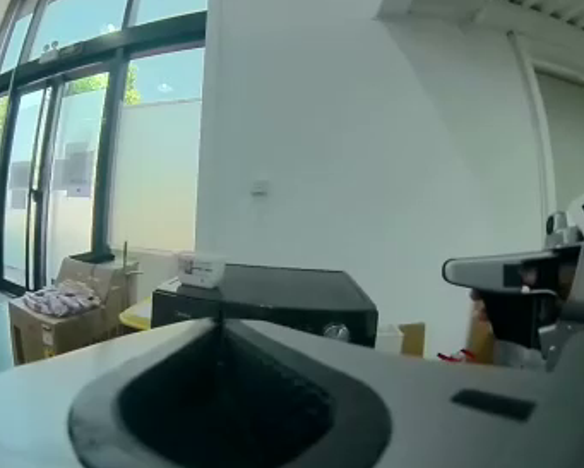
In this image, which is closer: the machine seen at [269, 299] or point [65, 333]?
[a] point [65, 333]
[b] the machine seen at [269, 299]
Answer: b
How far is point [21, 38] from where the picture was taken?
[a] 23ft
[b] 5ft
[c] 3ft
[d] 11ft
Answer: b
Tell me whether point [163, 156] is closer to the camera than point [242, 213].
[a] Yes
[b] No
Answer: b
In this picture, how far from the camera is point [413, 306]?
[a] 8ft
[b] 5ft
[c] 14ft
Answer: b
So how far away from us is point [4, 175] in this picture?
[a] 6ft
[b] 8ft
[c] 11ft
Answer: a
